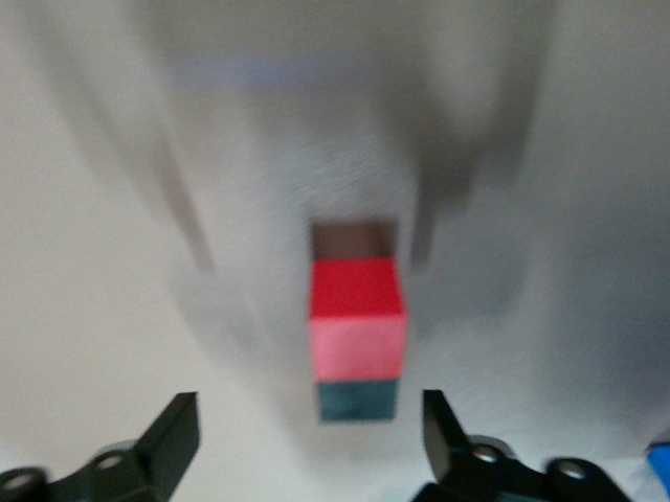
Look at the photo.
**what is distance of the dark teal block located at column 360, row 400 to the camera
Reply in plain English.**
The image puts the dark teal block located at column 360, row 400 at a depth of 15.8 centimetres.

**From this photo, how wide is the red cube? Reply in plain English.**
The width of the red cube is 3.3 centimetres.

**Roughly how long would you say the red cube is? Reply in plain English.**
In real life, the red cube is about 4.8 centimetres long.

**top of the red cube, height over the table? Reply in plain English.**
The top of the red cube is 4.4 centimetres above the table.

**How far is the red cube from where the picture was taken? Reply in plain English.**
The red cube lies at roughly 13.6 centimetres from the camera.

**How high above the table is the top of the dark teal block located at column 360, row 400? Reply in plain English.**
Measured up from the table, the highest point of the dark teal block located at column 360, row 400 is at 4.6 centimetres.

